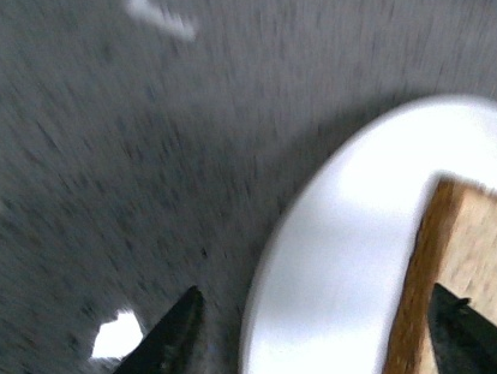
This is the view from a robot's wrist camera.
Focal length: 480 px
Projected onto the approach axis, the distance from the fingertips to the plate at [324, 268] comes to 0.055 meters.
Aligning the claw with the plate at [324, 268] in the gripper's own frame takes 0.010 meters right and 0.032 meters down.
